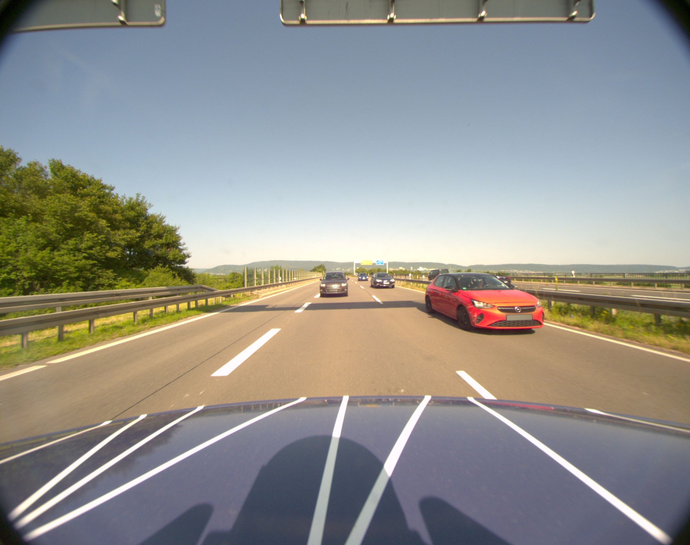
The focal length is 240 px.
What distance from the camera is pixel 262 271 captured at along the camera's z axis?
23137mm

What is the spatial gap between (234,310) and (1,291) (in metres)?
8.52

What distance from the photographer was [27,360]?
4888 millimetres

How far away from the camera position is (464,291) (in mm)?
7894

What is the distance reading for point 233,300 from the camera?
14503 millimetres

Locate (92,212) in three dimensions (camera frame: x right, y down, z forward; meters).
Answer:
(-15.28, -3.78, 14.60)

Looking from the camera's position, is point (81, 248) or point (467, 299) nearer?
point (467, 299)

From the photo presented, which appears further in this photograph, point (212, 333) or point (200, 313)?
point (200, 313)

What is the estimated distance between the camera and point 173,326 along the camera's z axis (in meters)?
8.35

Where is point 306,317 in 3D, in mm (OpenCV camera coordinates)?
(-1527, 1599, 9181)

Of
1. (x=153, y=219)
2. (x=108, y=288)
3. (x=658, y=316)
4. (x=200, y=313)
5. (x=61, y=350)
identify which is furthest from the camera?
(x=153, y=219)

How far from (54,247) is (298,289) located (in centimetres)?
1710

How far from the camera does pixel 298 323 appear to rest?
8185 mm

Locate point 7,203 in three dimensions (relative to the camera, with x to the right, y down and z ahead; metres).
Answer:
(-16.01, -3.38, 11.44)

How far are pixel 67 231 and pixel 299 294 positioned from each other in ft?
42.4

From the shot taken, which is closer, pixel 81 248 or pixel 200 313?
pixel 200 313

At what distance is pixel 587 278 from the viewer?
20.7m

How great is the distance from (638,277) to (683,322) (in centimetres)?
2080

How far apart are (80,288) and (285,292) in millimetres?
13020

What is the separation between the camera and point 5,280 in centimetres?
950

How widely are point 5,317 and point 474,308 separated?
10.9m

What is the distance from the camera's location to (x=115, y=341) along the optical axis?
647 cm

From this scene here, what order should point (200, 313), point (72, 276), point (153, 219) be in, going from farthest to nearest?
point (153, 219) > point (72, 276) > point (200, 313)
